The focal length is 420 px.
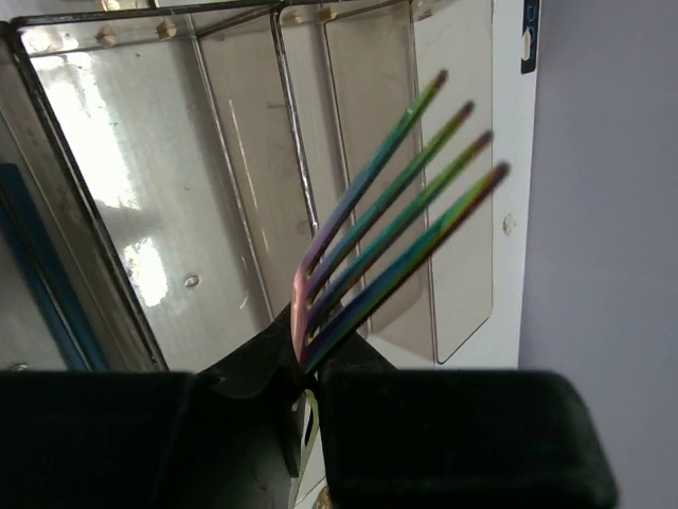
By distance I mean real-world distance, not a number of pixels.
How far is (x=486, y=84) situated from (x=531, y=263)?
1.061ft

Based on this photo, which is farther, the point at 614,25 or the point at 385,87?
the point at 614,25

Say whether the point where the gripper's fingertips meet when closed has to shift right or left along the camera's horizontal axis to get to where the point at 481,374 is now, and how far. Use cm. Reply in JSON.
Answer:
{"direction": "right", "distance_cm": 1.8}

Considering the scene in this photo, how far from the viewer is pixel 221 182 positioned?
0.211 meters

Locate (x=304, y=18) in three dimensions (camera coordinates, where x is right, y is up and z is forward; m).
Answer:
(-0.014, 0.126, 0.217)

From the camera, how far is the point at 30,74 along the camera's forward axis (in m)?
0.104

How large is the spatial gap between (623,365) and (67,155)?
58.7 centimetres

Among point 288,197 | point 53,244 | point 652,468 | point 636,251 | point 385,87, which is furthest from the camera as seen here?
point 652,468

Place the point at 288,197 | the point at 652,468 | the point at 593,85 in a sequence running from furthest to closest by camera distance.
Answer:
the point at 652,468
the point at 593,85
the point at 288,197

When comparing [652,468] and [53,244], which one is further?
[652,468]

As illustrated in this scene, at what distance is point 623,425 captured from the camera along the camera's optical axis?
52.2cm

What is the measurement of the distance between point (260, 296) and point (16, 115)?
0.462ft

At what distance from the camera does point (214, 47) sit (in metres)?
0.190

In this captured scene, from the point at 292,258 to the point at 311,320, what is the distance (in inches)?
5.59

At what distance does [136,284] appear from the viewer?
0.192m

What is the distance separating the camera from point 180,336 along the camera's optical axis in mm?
214

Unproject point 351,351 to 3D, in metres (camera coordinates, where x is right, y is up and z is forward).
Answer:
(0.004, -0.020, 0.092)

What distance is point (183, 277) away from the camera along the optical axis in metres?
0.208

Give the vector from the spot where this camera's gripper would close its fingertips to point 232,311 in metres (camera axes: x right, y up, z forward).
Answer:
(-0.050, -0.013, 0.083)

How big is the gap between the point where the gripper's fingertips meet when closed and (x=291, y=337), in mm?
49

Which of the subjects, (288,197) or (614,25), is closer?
(288,197)

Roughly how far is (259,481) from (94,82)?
167 millimetres

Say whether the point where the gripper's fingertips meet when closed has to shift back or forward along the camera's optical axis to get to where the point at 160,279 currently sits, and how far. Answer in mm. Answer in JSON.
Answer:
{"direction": "forward", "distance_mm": 50}

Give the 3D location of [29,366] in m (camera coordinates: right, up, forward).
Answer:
(-0.124, -0.044, 0.169)

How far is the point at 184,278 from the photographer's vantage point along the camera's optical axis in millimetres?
208

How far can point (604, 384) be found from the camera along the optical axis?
0.518 meters

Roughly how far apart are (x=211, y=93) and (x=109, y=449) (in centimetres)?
19.3
